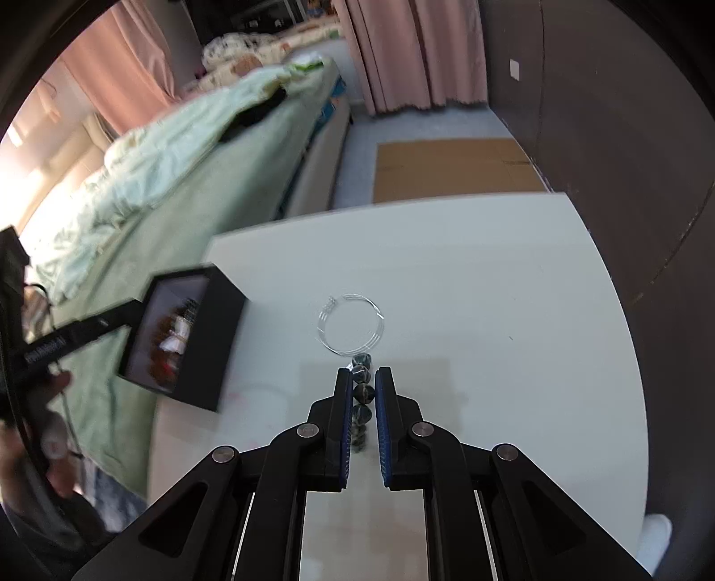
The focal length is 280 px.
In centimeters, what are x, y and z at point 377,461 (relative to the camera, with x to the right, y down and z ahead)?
(1.1, 10.3, 16.3)

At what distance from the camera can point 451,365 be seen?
0.600ft

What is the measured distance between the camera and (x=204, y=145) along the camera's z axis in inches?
20.62

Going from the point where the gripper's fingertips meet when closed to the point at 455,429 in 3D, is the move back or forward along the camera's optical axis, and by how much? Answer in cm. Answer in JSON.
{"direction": "forward", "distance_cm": 3.2}

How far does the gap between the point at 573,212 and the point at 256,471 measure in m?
0.336

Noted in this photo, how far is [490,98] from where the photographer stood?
1.075 m

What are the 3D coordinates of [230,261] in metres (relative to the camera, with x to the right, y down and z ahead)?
(-0.154, -0.055, 0.296)

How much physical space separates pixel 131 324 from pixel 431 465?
0.931 feet

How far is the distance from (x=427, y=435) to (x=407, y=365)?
122 millimetres

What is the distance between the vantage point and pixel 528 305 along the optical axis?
0.607 ft

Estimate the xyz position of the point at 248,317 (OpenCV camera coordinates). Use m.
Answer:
(-0.108, 0.009, 0.249)

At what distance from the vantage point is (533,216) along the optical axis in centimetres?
22.1

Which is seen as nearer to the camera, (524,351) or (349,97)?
(524,351)

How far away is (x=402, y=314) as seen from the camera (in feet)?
0.693

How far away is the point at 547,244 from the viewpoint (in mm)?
203

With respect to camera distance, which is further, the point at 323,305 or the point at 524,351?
the point at 323,305

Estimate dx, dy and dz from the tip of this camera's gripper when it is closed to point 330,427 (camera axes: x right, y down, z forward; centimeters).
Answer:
(-1.0, -0.1, -5.3)

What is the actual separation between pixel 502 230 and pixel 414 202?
95 mm

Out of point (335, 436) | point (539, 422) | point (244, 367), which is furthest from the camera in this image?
point (244, 367)

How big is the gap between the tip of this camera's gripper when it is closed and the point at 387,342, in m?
0.078

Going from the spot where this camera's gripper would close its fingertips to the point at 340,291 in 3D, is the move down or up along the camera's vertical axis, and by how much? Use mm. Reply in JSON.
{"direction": "up", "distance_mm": 51}

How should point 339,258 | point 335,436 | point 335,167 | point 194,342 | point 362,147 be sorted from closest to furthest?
point 335,436, point 194,342, point 339,258, point 335,167, point 362,147

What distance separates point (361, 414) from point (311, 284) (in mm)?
153

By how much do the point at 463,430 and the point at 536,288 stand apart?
4.89 inches

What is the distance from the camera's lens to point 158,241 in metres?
0.392

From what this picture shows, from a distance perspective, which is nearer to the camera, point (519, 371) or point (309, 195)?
point (519, 371)

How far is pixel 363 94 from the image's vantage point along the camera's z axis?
115.2 cm
